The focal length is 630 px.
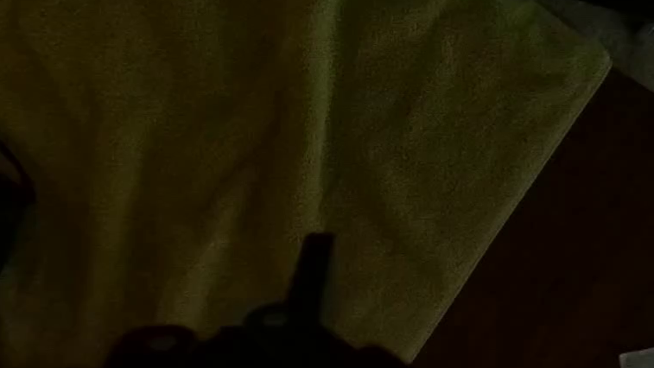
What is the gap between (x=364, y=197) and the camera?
1.899ft

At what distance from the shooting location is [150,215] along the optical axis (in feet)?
1.95

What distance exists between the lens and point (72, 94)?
1.877 ft

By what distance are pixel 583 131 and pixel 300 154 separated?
25.5 cm

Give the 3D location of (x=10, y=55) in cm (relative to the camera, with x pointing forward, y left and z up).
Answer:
(57.0, 26.8, 11.0)

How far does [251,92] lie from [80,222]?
0.20 m

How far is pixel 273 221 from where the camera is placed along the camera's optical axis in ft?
1.93

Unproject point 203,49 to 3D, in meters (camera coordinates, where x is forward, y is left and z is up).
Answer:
(0.555, 0.105, 0.115)

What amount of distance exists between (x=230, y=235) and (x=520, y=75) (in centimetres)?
29.9

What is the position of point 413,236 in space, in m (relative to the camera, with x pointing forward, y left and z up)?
(0.585, -0.081, -0.049)

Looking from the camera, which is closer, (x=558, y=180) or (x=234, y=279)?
(x=558, y=180)

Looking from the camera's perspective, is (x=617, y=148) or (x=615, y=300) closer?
(x=617, y=148)

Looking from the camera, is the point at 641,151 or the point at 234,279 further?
the point at 234,279

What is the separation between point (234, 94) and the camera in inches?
22.17

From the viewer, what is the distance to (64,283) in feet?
2.04

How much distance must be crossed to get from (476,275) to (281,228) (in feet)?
0.63

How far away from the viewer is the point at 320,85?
21.61 inches

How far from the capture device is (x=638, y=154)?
552mm

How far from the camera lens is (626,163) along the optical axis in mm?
555

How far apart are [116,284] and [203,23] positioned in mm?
256

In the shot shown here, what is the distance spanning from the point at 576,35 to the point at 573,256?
207mm
